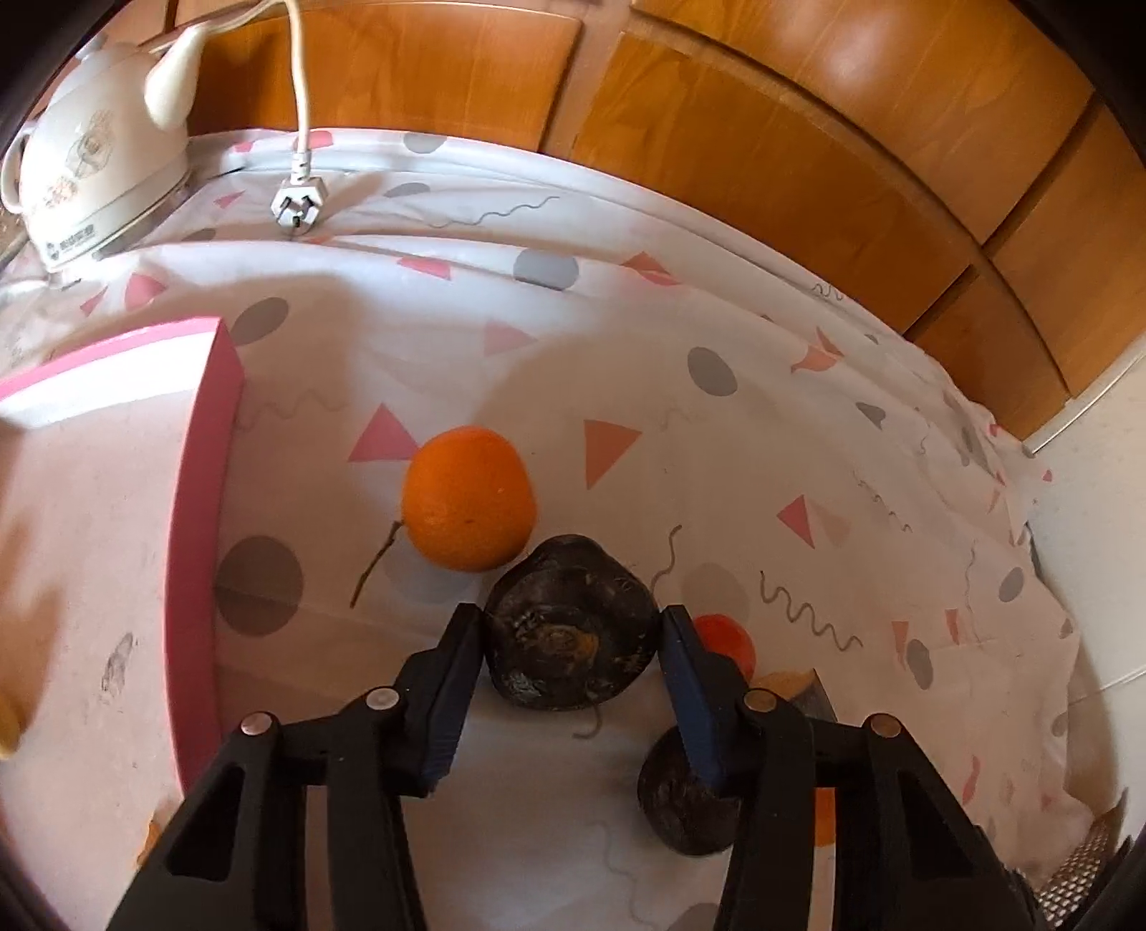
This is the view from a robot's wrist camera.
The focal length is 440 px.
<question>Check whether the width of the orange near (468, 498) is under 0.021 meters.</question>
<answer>No</answer>
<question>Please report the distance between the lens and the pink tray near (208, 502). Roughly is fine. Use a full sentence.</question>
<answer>The pink tray near (208, 502) is at a depth of 0.10 meters.</answer>
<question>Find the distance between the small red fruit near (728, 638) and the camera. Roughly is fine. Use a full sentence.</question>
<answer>The small red fruit near (728, 638) has a depth from the camera of 0.12 meters.</answer>
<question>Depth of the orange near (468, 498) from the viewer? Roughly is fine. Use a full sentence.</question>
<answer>The estimated depth of the orange near (468, 498) from the camera is 0.11 meters.</answer>
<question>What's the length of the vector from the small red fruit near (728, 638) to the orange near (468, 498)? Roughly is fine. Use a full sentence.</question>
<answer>The actual distance between the small red fruit near (728, 638) and the orange near (468, 498) is close to 0.09 meters.</answer>
